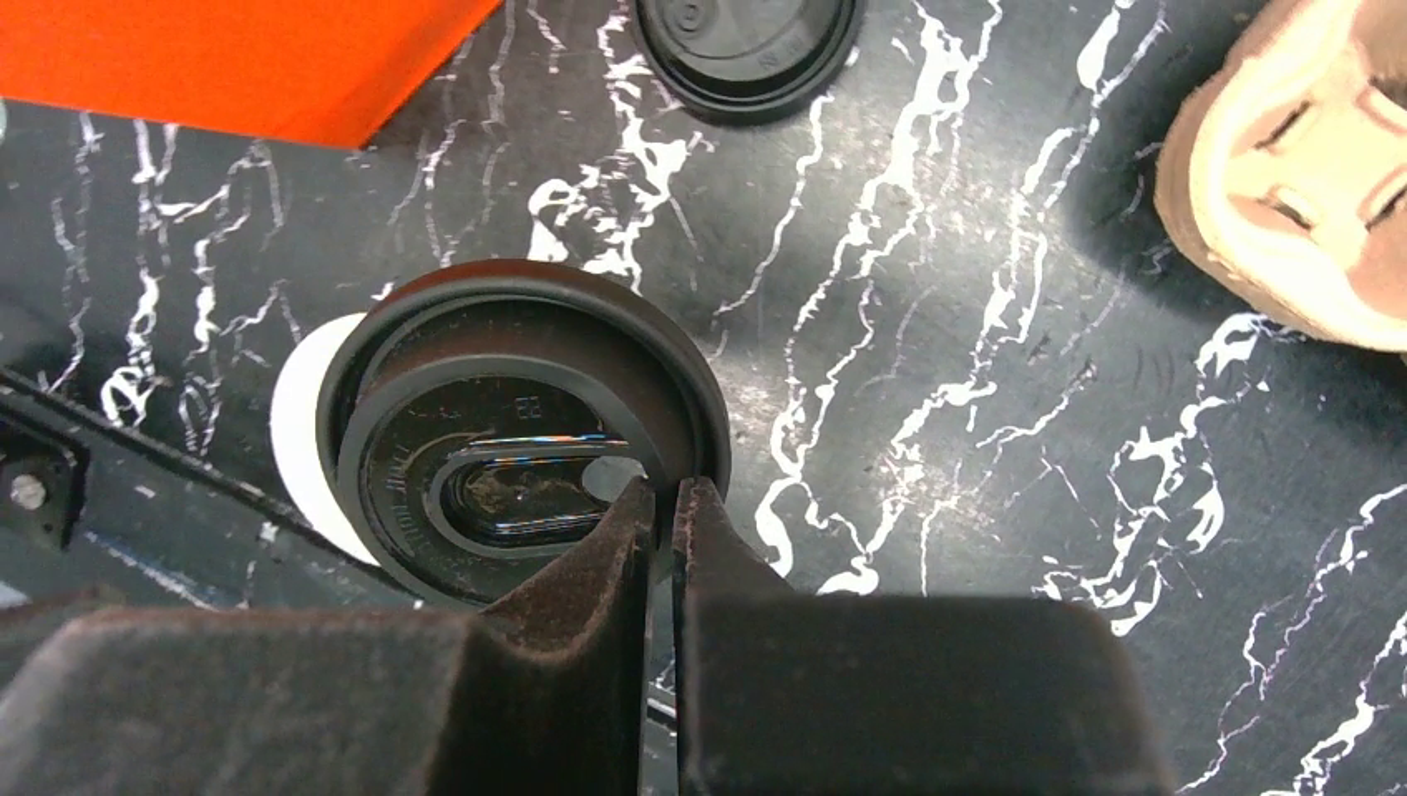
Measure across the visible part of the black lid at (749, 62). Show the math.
Real size ≈ 7.6 cm
Opposite edges: (651, 62), (845, 62)
Apparent size = 845 − 651 = 194 px
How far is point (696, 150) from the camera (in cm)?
30.5
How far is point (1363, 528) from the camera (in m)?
0.293
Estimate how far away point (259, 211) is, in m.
0.347
